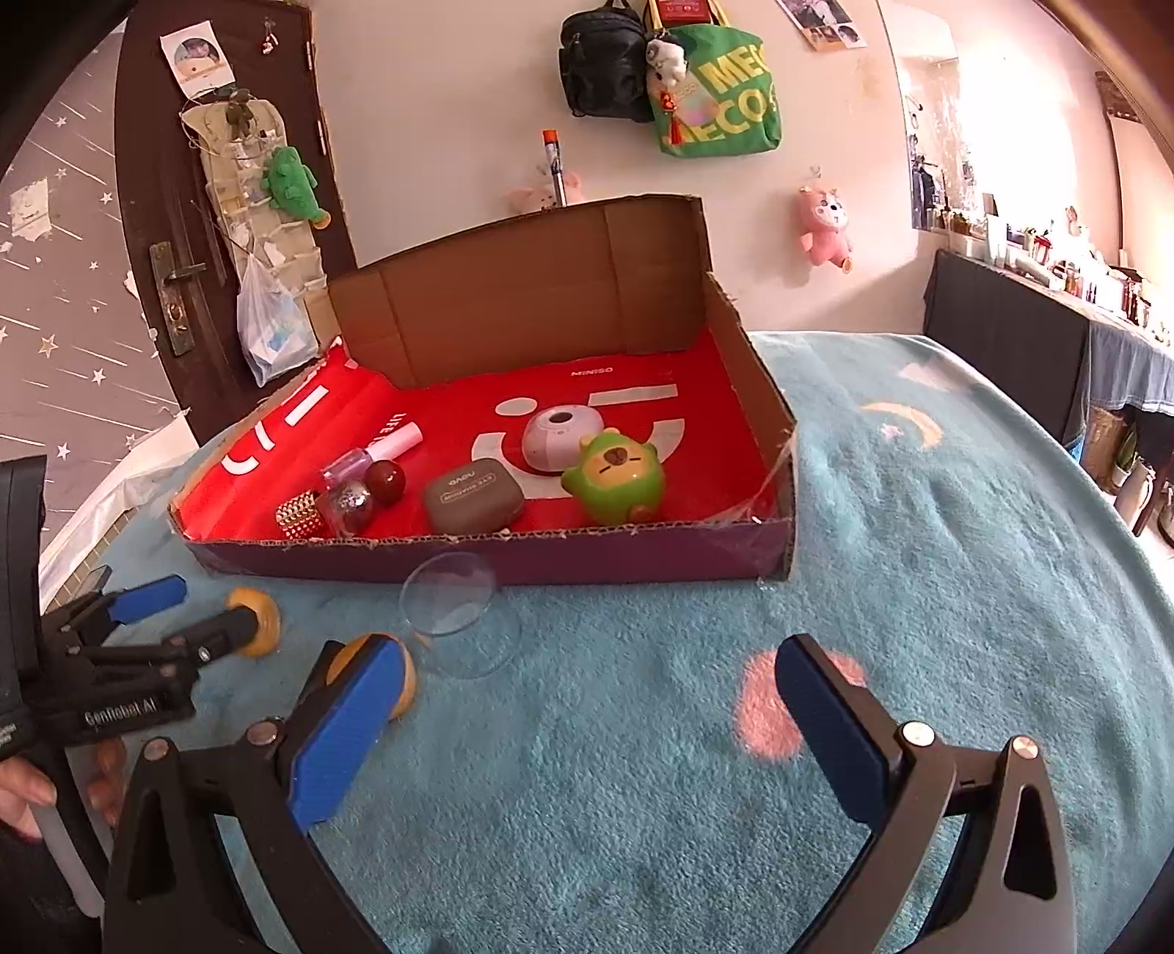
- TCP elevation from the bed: 3.1 centimeters
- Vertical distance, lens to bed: 13.8 centimeters
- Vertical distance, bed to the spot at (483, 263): 10.9 centimeters
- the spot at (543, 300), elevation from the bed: 6.6 centimeters
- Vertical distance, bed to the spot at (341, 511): 2.4 centimeters
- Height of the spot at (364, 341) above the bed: 6.8 centimeters
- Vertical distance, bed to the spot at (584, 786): 0.0 centimeters
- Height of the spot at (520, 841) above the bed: 0.0 centimeters
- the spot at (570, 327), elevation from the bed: 3.8 centimeters
